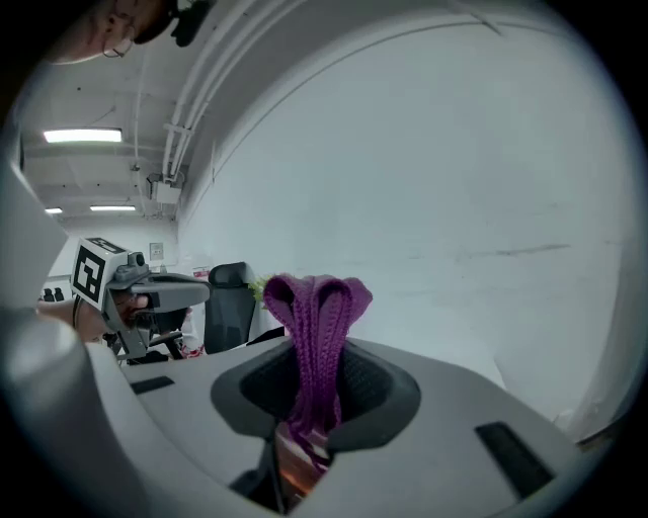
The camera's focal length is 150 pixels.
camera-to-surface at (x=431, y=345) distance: 0.39 m
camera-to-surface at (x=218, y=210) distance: 1.28 m
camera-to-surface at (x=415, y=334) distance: 0.42 m
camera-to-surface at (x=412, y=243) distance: 0.42 m
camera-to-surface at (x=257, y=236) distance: 0.88 m
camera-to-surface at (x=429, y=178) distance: 0.37 m
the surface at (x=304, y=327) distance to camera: 0.08 m
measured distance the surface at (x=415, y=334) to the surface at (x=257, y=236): 0.91 m
